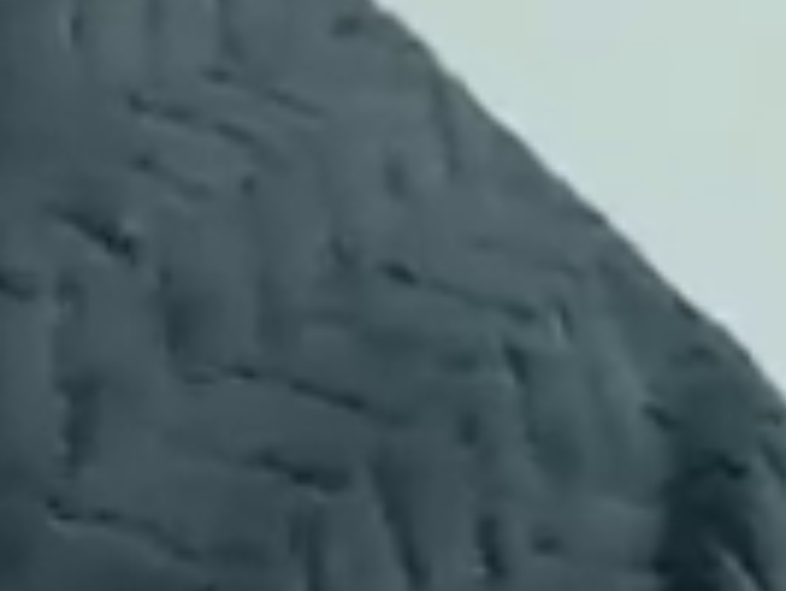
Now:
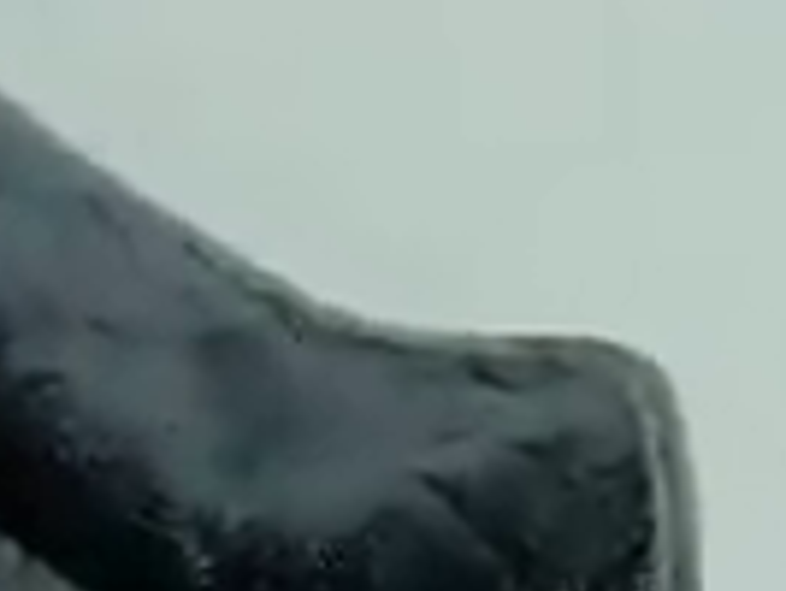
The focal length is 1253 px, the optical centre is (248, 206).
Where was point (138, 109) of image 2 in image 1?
out of view
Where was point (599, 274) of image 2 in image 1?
out of view
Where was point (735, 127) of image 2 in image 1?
out of view
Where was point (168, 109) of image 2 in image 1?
out of view
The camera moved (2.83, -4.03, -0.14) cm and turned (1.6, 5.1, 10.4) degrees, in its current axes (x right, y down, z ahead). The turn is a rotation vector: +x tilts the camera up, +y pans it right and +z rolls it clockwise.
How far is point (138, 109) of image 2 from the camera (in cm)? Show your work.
Same point in image 1: out of view, so can't triangulate
Depth by eye ≈ 32.2 cm
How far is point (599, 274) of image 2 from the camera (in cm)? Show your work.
Same point in image 1: out of view, so can't triangulate
Depth by eye ≈ 34.0 cm
